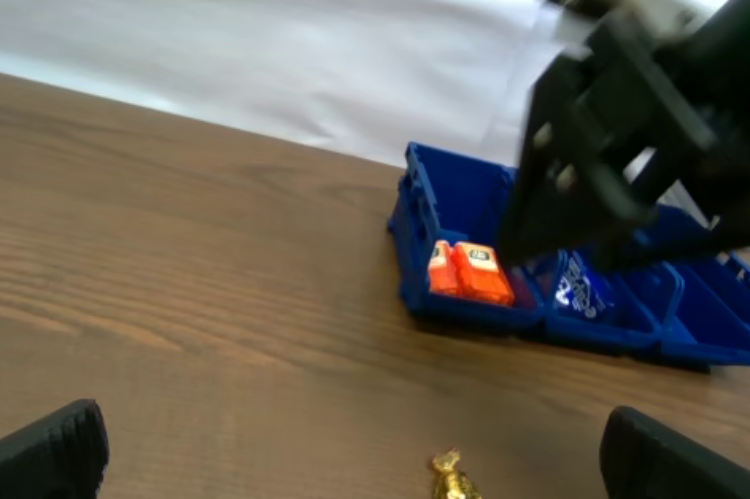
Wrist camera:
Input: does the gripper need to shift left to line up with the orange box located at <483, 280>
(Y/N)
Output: N
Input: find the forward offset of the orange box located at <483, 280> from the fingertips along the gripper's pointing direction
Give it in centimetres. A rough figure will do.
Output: 29 cm or so.
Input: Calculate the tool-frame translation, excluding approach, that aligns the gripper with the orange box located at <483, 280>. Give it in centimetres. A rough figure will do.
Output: Move the gripper 9 cm right and 13 cm down.
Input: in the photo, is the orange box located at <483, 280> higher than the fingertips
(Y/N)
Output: Y.
